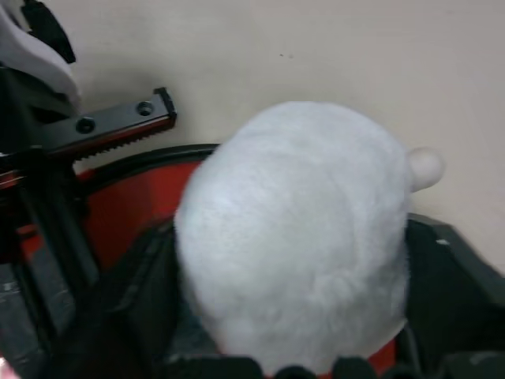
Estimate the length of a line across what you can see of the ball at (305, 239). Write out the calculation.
Physical size: about 6.3 cm
Opposite edges: (177, 208), (407, 265)
Apparent size = sqrt((407 - 177)^2 + (265 - 208)^2) = 237 px
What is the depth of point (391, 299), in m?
0.081
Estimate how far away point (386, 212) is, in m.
0.079
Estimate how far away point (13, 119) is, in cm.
8.7
